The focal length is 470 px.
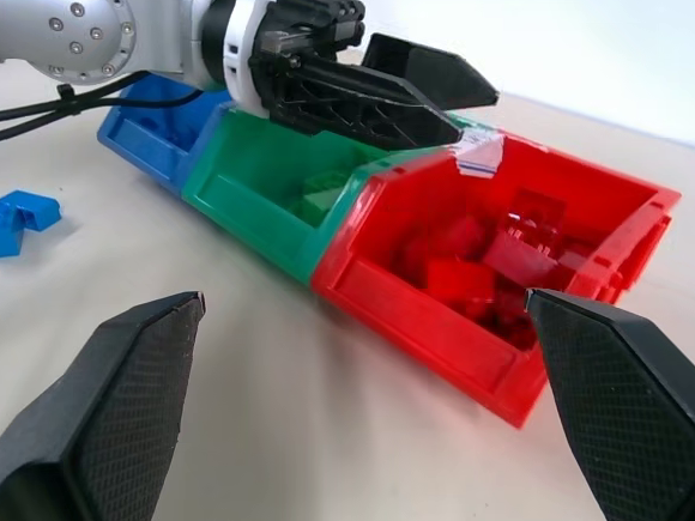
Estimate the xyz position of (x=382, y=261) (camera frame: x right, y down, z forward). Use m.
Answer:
(0.020, 0.001, 0.268)

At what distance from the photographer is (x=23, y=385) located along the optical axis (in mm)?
209

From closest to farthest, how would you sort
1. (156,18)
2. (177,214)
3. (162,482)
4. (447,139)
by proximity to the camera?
(162,482)
(447,139)
(156,18)
(177,214)

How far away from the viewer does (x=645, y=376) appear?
0.066m

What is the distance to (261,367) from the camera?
0.233 meters

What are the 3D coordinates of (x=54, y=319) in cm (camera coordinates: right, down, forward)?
(-15.4, 3.1, 24.6)

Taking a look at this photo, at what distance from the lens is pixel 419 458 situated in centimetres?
20.0

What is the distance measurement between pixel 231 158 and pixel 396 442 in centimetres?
20.5

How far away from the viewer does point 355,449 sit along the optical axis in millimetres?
201

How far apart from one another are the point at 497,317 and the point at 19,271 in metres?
0.272

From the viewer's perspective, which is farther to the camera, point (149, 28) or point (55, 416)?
point (149, 28)

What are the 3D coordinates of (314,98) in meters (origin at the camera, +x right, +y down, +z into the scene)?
(-0.014, -0.071, 0.208)

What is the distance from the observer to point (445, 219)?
0.303 m

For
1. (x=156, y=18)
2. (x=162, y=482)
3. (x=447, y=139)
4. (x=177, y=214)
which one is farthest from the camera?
(x=177, y=214)

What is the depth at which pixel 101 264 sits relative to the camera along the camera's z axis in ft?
0.948

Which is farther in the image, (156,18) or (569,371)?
(156,18)

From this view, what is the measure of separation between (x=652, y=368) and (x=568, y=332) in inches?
0.80

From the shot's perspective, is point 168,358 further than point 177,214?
No

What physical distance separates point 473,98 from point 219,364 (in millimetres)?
184

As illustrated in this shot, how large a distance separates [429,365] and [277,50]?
15.3cm

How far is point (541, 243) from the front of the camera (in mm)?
262

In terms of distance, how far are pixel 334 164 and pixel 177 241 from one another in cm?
13.9

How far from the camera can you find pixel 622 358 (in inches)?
2.77
